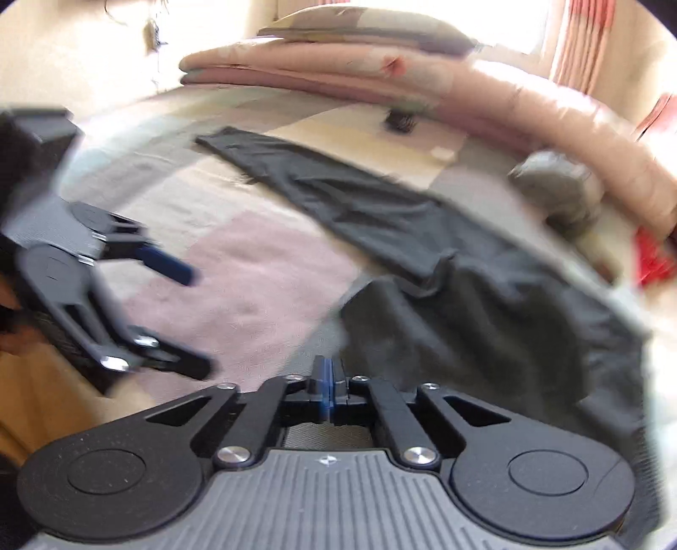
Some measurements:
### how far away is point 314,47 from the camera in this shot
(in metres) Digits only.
0.725

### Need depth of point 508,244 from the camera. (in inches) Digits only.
15.2

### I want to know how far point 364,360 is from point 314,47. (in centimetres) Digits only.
92.0

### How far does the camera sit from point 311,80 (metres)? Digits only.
0.798

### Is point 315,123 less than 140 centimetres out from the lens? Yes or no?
Yes.

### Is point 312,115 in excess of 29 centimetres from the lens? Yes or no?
Yes.

